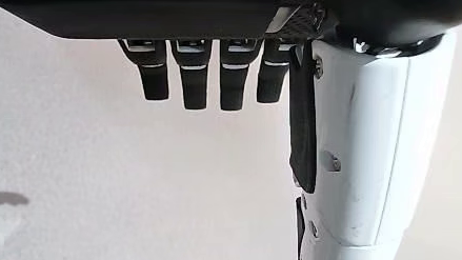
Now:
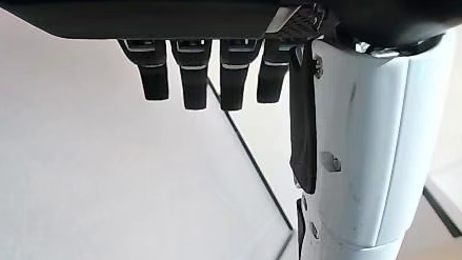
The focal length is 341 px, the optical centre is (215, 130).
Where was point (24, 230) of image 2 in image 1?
[108, 221]
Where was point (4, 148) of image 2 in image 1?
[113, 138]
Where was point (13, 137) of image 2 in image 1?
[123, 129]
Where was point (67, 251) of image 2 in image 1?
[139, 255]
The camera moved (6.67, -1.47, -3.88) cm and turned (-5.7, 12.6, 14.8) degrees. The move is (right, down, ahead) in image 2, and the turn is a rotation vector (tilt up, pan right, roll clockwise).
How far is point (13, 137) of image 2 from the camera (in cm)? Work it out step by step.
Match in image 1: (123, 129)
Lens distortion: small
With the camera's turn undone = (123, 129) rotated by (5.7, -12.6, -14.8) degrees = (35, 130)
Shift in x = 35 - 13 = 22 px
Pixels from centre = 35 - 215 = -180 px
Depth = (focal length * move right - pixels from centre * move ahead) / shift = (341 * 6.67 - (-180) * (-3.88)) / 22 = (2274.47 - 698.4) / 22 = 1576.07 / 22 = 71.6 cm
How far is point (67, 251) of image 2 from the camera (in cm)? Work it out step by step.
Match in image 1: (139, 255)
Lens distortion: small
With the camera's turn undone = (139, 255) rotated by (5.7, -12.6, -14.8) degrees = (92, 250)
Shift in x = 92 - 67 = 25 px
Pixels from centre = 92 - 215 = -123 px
Depth = (focal length * move right - pixels from centre * move ahead) / shift = (341 * 6.67 - (-123) * (-3.88)) / 25 = (2274.47 - 477.24) / 25 = 1797.23 / 25 = 71.9 cm
